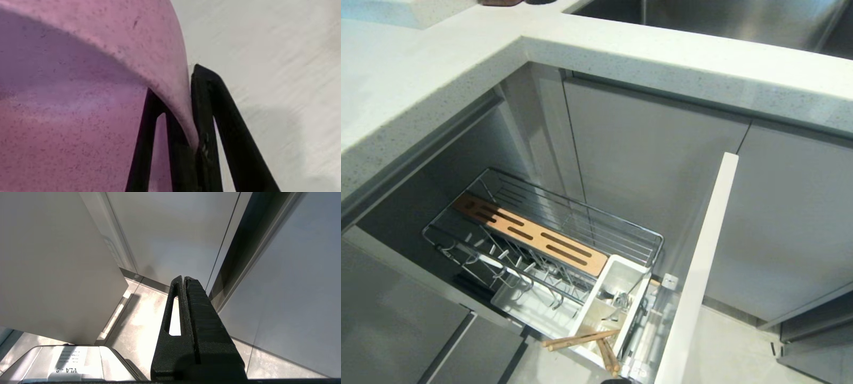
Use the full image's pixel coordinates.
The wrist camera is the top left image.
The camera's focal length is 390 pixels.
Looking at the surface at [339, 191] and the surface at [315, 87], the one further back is the surface at [315, 87].
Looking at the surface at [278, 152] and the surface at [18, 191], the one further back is the surface at [278, 152].
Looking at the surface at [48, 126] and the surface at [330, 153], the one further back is the surface at [330, 153].
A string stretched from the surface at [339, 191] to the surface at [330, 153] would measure 2.6cm.
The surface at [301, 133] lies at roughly 27.9cm from the camera.
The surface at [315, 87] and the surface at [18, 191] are 22.1cm apart.
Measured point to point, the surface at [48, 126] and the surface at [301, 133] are 17.7cm apart.
